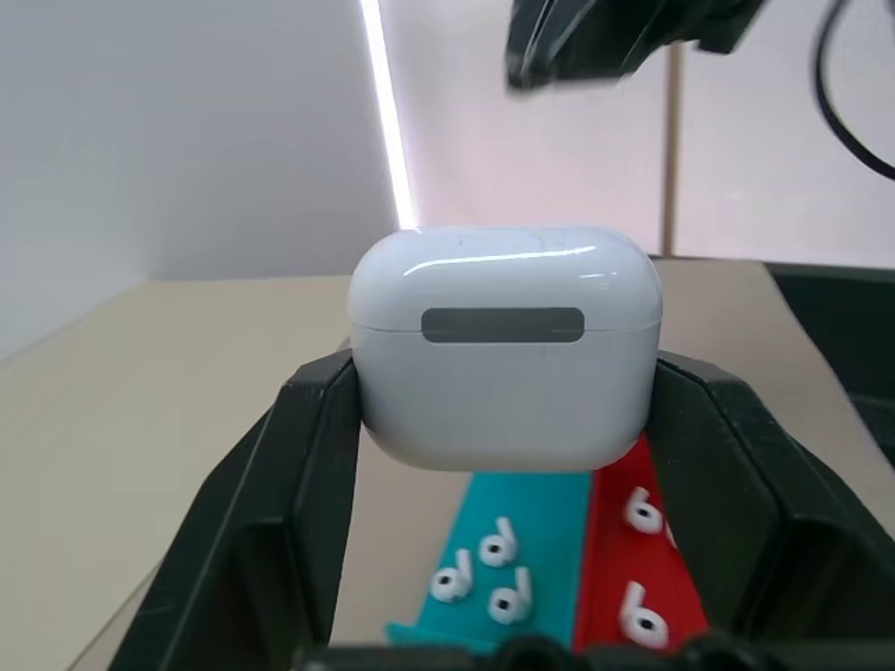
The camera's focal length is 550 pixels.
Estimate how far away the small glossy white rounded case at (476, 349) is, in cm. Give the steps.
Real size ≈ 4.8 cm
Edges: (354, 349), (656, 349)
Size in pixels = 656 − 354 = 302 px
Distance = focal length × real size ÷ size in pixels = 550 × 4.8 ÷ 302 = 8.7 cm
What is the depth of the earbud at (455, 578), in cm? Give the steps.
Real size ≈ 2.2 cm
Edges: (435, 599), (470, 564)
Size in pixels = √((470 − 435)² + (599 − 564)²) = 49 px
Distance = focal length × real size ÷ size in pixels = 550 × 2.2 ÷ 49 = 24.7 cm
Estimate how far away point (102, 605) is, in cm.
27.8
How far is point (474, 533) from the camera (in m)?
0.279
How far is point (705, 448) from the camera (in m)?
0.075
